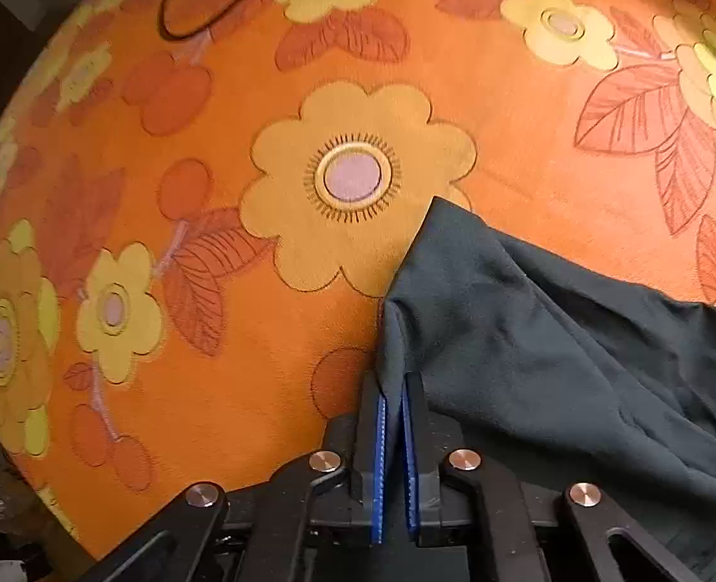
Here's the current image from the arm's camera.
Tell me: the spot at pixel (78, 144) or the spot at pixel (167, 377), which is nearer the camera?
the spot at pixel (167, 377)

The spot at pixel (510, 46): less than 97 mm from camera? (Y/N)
N

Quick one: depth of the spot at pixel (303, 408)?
159 mm

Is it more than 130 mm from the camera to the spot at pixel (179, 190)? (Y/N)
Y

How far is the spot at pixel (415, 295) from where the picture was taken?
139 mm

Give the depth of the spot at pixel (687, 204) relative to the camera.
145 mm

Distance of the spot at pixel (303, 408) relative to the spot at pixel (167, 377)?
70 mm

